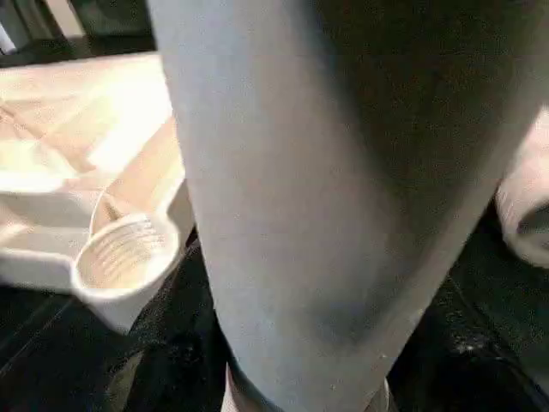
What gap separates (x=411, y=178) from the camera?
1.64 inches

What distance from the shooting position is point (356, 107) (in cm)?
3.7

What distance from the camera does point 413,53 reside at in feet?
0.111

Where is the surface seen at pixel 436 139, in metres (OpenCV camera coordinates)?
(0.019, -0.008, 0.039)

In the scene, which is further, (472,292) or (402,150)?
(472,292)

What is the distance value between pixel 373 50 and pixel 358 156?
12mm

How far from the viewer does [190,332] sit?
0.222ft

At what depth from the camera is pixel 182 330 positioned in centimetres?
6.7

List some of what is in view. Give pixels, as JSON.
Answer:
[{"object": "threaded socket", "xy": [124, 253]}]

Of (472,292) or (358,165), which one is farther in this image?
(472,292)

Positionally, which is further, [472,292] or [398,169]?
[472,292]

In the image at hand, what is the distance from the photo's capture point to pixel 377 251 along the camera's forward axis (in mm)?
49

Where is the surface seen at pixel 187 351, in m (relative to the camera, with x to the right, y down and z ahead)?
(-0.017, 0.027, 0.066)

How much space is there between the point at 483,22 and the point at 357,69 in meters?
0.012

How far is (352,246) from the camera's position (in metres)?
0.048

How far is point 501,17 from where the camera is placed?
0.106ft

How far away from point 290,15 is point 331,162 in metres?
0.017
